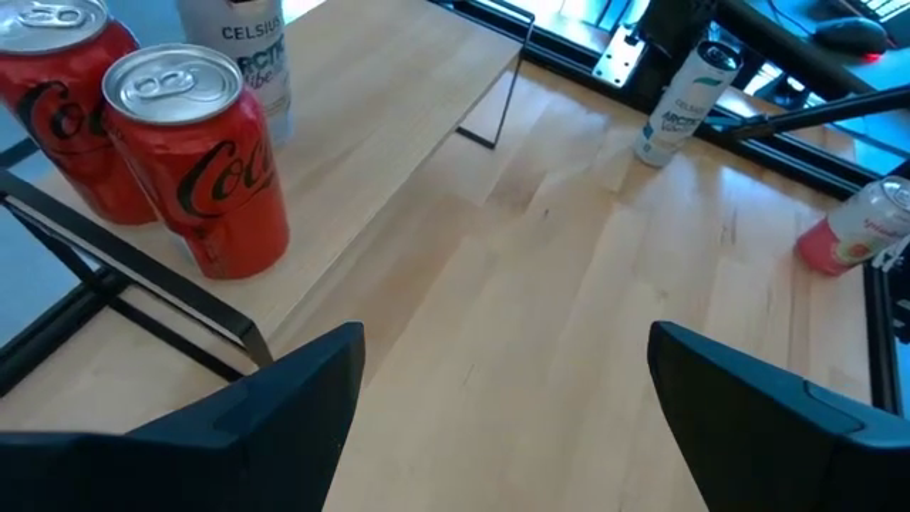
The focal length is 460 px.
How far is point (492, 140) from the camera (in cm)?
61.0
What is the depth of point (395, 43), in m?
0.452
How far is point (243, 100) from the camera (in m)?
0.210
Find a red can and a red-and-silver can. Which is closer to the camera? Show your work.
Red can: at (64, 41), depth ≈ 20.7 cm
Red-and-silver can: at (868, 225), depth ≈ 50.8 cm
Depths: 20.7 < 50.8
Closer: red can
